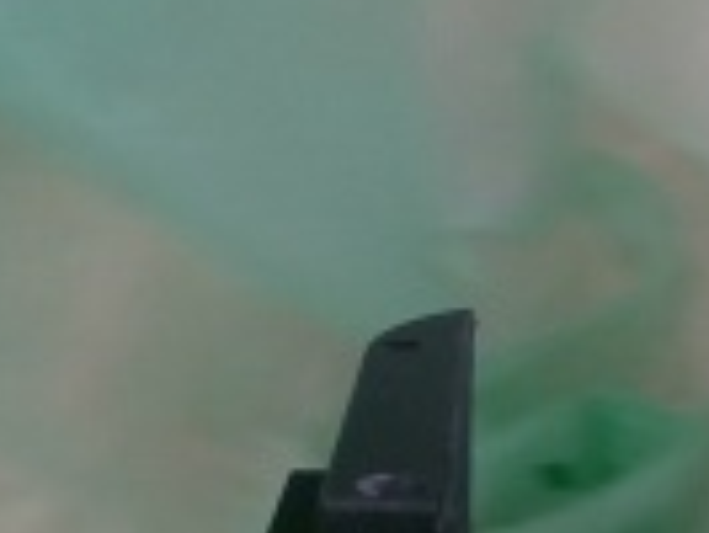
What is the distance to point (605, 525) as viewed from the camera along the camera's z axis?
0.719 feet

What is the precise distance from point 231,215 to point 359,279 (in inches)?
1.12

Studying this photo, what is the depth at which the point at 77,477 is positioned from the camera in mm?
228

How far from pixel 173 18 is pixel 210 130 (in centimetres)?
2.4

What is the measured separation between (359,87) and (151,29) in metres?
0.043

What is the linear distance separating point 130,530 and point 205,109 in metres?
0.085

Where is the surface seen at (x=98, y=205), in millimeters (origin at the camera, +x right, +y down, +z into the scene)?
(-50, -12, 238)

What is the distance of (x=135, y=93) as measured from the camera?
0.785ft

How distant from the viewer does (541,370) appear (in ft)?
0.753

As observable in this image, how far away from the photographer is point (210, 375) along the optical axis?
9.10 inches

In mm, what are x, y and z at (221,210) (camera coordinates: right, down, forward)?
(-26, -11, 237)

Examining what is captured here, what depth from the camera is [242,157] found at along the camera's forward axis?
239mm

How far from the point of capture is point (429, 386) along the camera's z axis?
9.5 centimetres

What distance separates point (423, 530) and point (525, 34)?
18.7 cm

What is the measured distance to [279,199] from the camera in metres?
0.238

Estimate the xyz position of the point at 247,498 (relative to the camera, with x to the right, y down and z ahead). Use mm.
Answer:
(-20, 46, 230)

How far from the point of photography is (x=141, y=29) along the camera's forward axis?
242 mm
